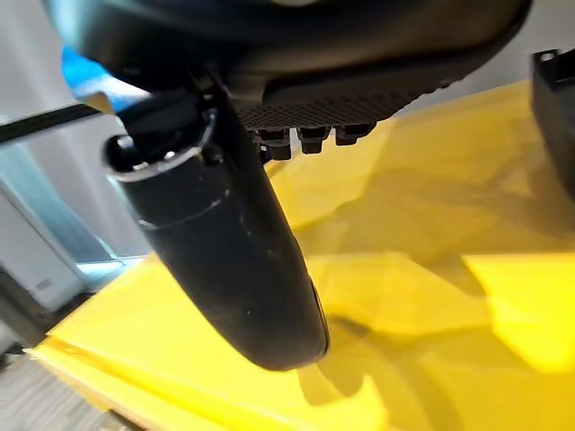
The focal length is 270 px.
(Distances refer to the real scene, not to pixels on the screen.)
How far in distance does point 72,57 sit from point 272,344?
86mm

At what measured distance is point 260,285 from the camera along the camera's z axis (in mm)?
70

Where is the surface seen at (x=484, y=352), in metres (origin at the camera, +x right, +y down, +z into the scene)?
(0.088, 0.058, 0.119)

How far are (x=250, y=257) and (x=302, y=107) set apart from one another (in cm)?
4.0

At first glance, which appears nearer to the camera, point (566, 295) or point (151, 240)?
point (151, 240)

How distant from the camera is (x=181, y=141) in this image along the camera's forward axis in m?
0.055

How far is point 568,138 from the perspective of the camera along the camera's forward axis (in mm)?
143

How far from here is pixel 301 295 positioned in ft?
0.253

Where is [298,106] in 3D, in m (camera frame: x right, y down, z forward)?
(0.003, -0.029, 0.068)

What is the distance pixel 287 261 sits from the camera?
0.236 feet

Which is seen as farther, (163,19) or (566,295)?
(566,295)

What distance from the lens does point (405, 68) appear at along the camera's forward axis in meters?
0.055

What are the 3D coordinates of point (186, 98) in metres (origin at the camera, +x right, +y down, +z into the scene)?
(-0.019, -0.024, 0.052)

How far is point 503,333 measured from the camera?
0.408 ft

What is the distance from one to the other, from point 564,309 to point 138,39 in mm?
183

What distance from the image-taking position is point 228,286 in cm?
6.8

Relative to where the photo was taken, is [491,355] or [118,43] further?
[491,355]

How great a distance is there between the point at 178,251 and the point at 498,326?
147 millimetres

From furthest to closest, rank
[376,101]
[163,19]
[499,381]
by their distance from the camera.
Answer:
[499,381], [376,101], [163,19]

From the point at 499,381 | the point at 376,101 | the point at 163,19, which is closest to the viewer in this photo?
the point at 163,19

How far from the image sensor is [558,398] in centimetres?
9.6

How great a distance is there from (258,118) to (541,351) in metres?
0.145

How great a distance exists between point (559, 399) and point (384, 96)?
4.94 inches
